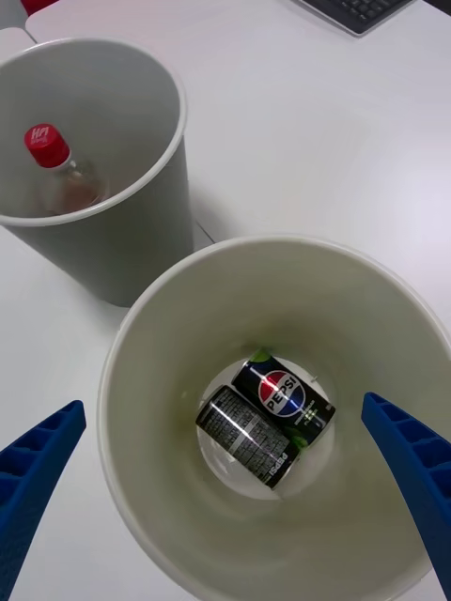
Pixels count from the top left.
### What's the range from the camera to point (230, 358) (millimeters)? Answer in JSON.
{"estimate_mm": 419}

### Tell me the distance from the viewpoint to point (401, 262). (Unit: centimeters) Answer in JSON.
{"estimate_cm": 47.8}

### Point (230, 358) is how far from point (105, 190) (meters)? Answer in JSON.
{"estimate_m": 0.229}

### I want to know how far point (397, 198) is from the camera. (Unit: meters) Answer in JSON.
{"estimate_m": 0.515}

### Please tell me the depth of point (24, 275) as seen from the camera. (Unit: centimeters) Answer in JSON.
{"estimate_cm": 50.6}

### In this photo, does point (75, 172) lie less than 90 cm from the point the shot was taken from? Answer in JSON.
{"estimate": true}

